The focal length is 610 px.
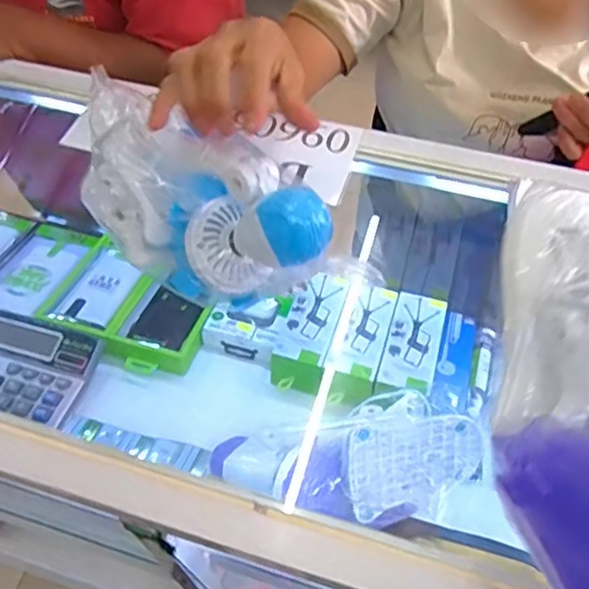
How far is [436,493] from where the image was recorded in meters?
0.59

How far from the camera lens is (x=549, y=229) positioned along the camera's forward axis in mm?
316

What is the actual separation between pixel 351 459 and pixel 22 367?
0.39 m

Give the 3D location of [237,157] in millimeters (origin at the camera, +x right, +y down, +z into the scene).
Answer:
(-38, -91, 402)

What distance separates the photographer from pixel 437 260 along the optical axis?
2.624ft

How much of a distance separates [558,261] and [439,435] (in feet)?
1.04

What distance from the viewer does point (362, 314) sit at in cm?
74.7

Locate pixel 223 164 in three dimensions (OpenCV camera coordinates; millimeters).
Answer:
(-48, -87, 405)

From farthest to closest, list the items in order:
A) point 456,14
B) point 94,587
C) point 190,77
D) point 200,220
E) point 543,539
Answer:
1. point 94,587
2. point 456,14
3. point 200,220
4. point 190,77
5. point 543,539

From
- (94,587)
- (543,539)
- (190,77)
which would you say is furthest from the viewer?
(94,587)

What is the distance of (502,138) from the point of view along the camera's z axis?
0.70 meters

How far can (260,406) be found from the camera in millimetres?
730

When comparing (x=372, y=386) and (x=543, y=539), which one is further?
(x=372, y=386)

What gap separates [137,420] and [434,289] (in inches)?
15.77

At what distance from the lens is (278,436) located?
0.63 metres

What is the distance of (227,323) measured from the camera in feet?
2.49

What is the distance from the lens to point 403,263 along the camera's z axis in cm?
80.3

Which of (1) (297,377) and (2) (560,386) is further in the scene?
(1) (297,377)

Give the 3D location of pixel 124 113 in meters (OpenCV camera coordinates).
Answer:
(-0.128, -0.136, 0.456)

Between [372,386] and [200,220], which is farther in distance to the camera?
[372,386]

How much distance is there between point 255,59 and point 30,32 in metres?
0.45

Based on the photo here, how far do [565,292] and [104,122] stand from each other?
342mm

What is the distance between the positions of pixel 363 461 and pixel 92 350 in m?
0.34
